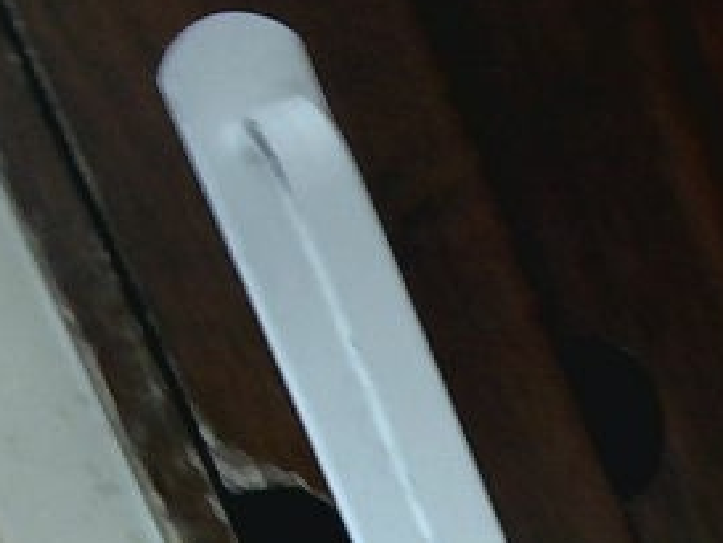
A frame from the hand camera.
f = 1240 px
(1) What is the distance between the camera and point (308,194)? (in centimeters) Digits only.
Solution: 23.1
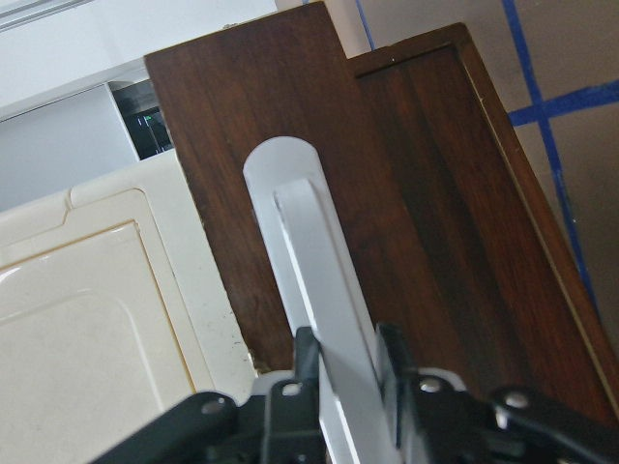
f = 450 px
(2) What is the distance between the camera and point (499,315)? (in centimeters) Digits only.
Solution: 28.0
